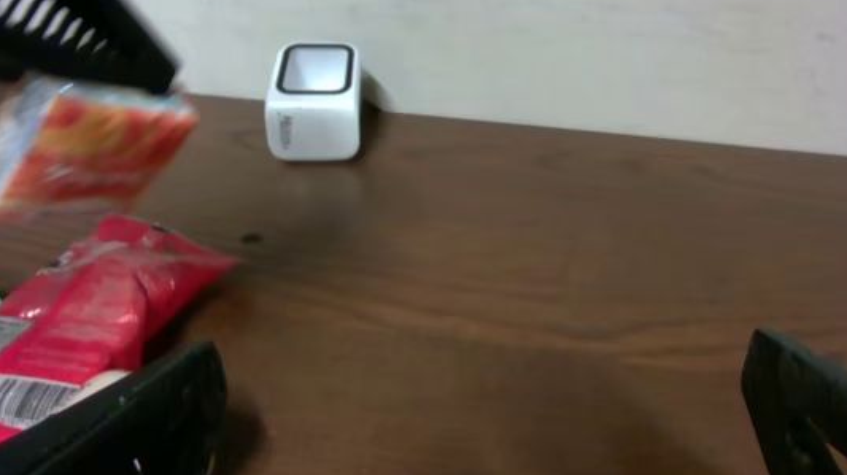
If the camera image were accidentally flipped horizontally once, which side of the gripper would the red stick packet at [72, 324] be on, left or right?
Right.
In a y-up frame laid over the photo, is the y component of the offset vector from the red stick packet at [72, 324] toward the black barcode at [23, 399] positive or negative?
Negative.
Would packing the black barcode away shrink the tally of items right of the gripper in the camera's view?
No.
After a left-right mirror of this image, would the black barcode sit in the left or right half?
Right.
